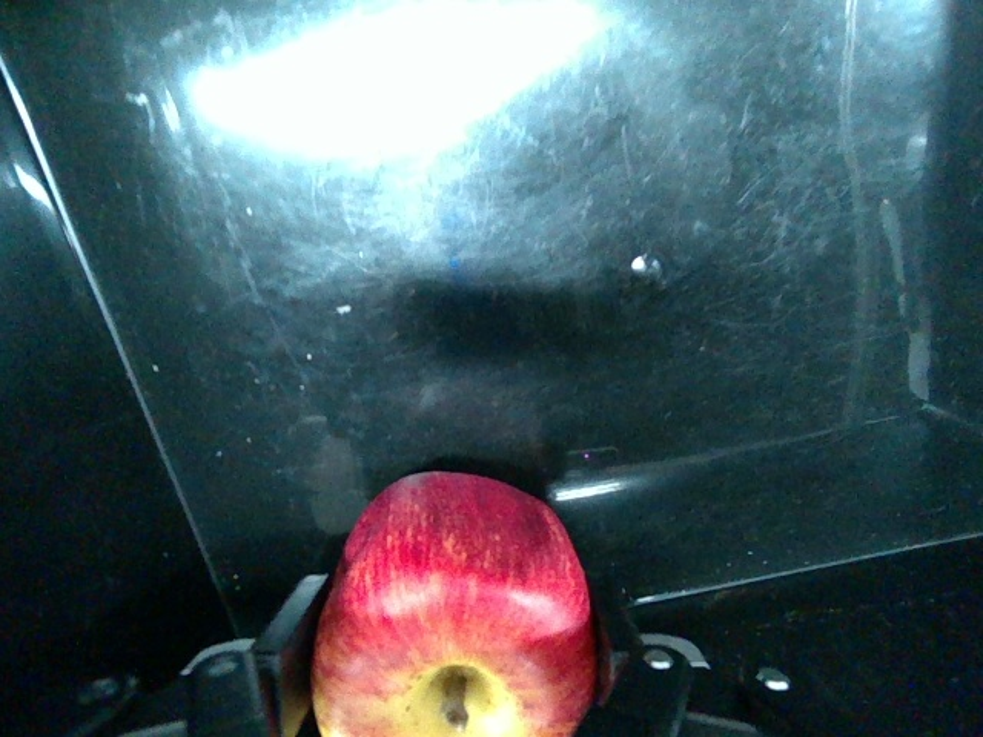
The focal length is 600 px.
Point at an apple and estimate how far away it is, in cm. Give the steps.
Position in the image: (455, 628)
Edge pixels: (326, 604), (589, 604)
Span in pixels = 589 − 326 = 263 px
Physical span ≈ 5.8 cm
Distance = focal length × physical span / span in pixels = 600 × 5.8 / 263 = 13.2 cm
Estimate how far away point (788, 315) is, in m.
0.17
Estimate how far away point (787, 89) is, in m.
0.15
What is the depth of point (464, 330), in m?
0.16
